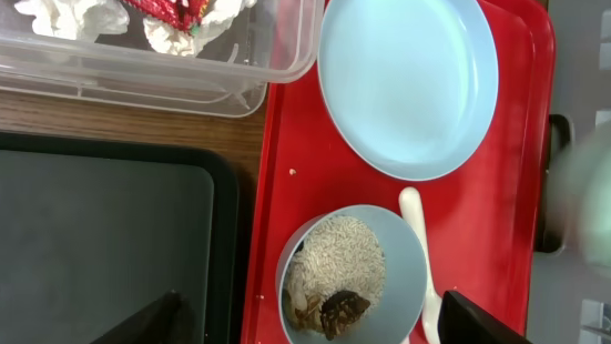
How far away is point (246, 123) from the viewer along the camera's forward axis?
26.7cm

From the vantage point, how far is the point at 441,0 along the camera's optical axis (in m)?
0.32

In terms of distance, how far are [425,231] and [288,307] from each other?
0.15 meters

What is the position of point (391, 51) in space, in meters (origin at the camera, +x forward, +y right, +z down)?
(0.310, 0.075, -0.103)

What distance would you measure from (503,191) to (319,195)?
0.687ft

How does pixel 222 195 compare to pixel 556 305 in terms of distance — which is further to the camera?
pixel 556 305

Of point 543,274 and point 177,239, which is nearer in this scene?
point 177,239

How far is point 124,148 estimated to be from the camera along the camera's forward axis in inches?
8.58

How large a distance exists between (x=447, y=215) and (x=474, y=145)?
0.07 metres

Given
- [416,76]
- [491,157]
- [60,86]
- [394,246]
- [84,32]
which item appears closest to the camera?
[84,32]

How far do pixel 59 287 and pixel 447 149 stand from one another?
0.32 metres

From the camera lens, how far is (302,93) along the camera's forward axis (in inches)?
11.07

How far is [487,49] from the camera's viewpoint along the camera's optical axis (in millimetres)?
328

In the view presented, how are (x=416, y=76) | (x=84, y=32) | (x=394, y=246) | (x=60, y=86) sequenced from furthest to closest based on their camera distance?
(x=416, y=76)
(x=394, y=246)
(x=60, y=86)
(x=84, y=32)

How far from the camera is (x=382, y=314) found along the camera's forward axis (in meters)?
0.28

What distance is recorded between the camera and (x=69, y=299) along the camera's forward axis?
0.22 meters

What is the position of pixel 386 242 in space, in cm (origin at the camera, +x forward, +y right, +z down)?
(29.0, 6.6, 5.8)

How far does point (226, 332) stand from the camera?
0.24m

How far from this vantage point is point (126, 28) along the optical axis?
0.21 metres

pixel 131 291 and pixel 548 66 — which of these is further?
pixel 548 66

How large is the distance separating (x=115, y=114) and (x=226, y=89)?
73 millimetres

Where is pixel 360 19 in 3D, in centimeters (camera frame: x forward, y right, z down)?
(29.6, 4.6, -12.5)

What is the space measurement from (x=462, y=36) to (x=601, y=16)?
14.2 cm
